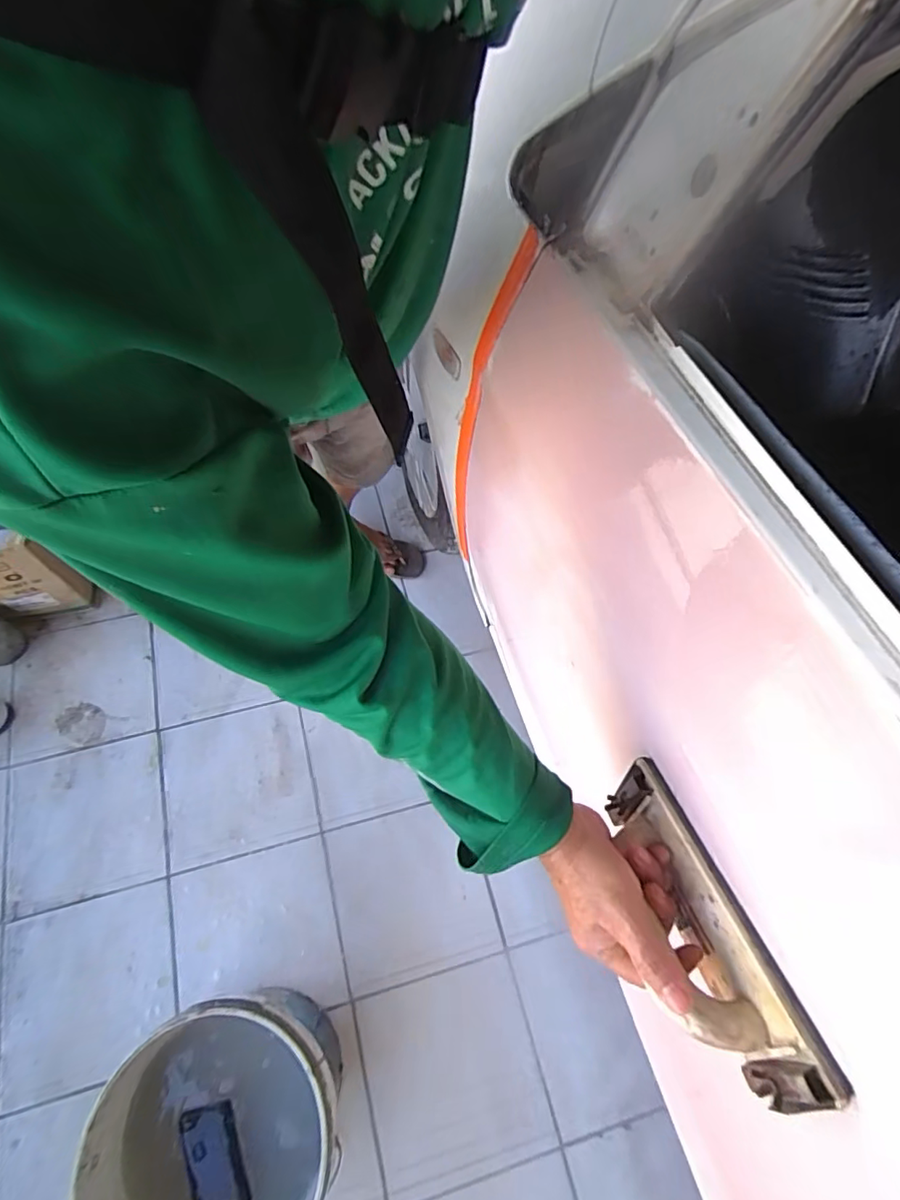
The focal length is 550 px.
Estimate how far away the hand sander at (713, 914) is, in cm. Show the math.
Edge pixels: (626, 772), (832, 1111)
Actual span ≈ 29.0 cm
Span in pixels = sqrt((832 - 626)^2 + (1111 - 772)^2) = 397 px
Depth = focal length * actual span / span in pixels = 550 * 29.0 / 397 = 40.2 cm
